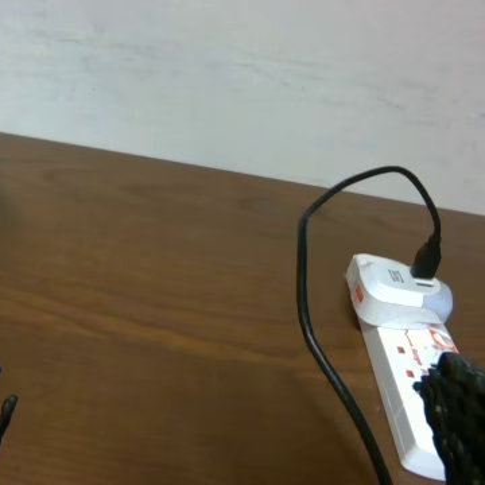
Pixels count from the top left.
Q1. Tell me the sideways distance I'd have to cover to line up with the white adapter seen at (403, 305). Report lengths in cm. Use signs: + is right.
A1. 15.1

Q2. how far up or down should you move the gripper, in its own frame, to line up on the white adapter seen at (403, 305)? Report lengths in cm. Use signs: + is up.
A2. -10.9

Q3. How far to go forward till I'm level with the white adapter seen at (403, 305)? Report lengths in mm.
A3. 207

